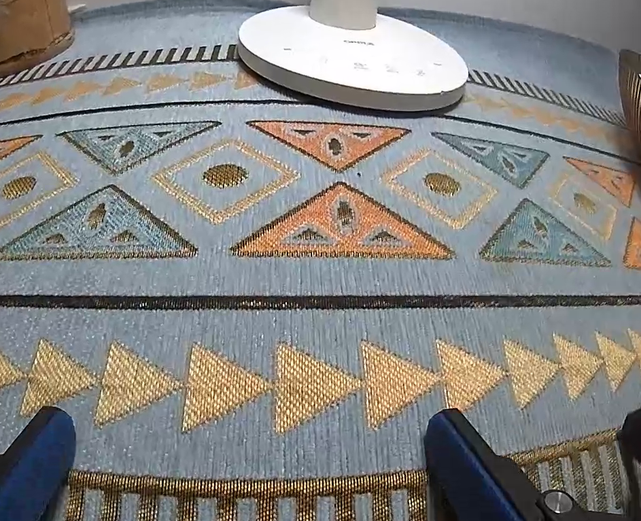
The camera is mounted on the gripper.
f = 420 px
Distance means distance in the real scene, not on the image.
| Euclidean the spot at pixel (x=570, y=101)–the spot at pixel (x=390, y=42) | 18.5 cm. |
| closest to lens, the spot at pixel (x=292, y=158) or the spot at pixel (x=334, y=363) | The spot at pixel (x=334, y=363). |
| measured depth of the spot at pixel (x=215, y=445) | 10.5 cm. |
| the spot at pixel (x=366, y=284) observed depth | 14.8 cm. |
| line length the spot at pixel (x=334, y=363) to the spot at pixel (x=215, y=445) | 4.4 cm. |
